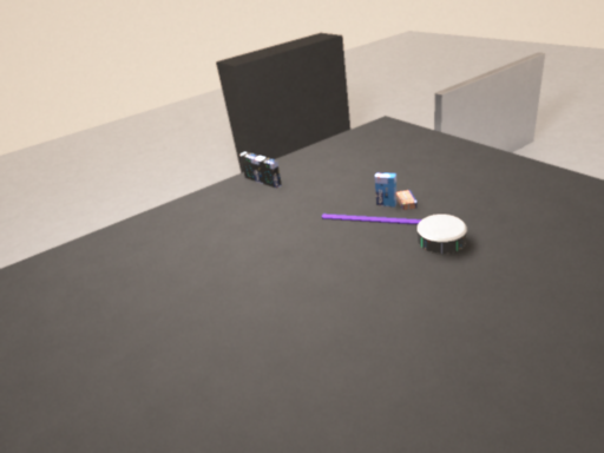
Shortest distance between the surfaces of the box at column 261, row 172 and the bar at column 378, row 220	7.3 inches
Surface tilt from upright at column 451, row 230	89 degrees
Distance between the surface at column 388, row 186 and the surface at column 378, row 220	3.0 inches
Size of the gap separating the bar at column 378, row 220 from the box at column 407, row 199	1.5 inches
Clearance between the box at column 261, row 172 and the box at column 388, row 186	10.0 inches
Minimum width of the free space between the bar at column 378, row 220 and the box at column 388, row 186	2.0 inches
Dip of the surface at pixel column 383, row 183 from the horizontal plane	89 degrees
